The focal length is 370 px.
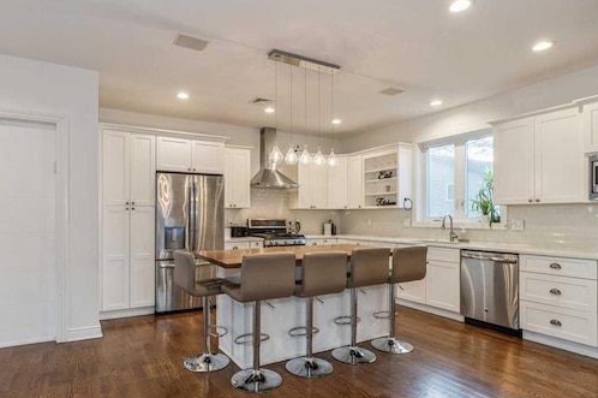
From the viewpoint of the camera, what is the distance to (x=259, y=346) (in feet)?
9.79

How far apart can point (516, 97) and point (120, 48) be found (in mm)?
4508

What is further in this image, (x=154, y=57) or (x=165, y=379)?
(x=154, y=57)

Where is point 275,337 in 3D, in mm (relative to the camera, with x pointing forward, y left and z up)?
(3260, 218, -1237)

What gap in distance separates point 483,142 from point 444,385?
349cm

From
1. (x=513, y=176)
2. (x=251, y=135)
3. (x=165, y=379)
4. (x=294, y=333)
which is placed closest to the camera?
(x=165, y=379)

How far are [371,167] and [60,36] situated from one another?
4.86m

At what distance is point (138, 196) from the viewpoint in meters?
4.72

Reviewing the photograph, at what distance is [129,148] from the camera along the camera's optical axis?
15.4ft

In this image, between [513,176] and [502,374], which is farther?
[513,176]

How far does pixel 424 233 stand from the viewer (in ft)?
19.2

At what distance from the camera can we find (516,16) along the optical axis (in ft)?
10.1

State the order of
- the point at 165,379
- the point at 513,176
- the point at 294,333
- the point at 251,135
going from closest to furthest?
1. the point at 165,379
2. the point at 294,333
3. the point at 513,176
4. the point at 251,135

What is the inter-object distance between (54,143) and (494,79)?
15.8 ft

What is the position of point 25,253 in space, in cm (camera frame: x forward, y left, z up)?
(346, 274, -54)

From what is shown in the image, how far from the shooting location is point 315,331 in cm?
338

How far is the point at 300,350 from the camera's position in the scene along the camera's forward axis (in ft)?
11.2

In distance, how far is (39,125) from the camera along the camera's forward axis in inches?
141

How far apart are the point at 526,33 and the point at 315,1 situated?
6.17 feet

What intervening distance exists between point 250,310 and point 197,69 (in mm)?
2498

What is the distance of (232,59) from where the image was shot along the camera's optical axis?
3638mm

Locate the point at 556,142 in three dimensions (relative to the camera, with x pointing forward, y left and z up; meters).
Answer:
(4.20, -2.68, 0.58)
